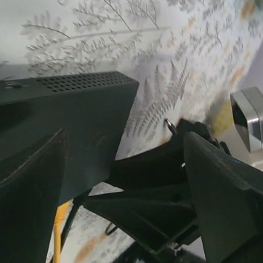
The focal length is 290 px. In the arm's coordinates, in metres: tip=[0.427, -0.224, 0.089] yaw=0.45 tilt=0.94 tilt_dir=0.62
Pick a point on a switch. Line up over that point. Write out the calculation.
Switch: pixel (10, 113)
Going straight down, the gripper lands at: (64, 101)
Error right in the picture ≈ -0.032 m
Error up in the picture ≈ 0.014 m, ignoring height (the point only appears below the landing spot because of the viewpoint)
Picture right, in the arm's axes = (cos(yaw), sin(yaw)) = (cos(0.45), sin(0.45)) = (0.900, 0.435)
Picture up, in the arm's axes = (-sin(yaw), cos(yaw)) = (-0.435, 0.900)
Move = error right × picture right + error up × picture up = -0.032 × (0.900, 0.435) + 0.014 × (-0.435, 0.900) = (-0.035, -0.001) m
Goal = tip + move = (0.427, -0.224) + (-0.035, -0.001) = (0.392, -0.225) m
Distance to move = √((-0.035)² + (-0.001)²) = 0.035 m
Lined up already (within 0.02 m)? 0.035 ≥ 0.02, so no
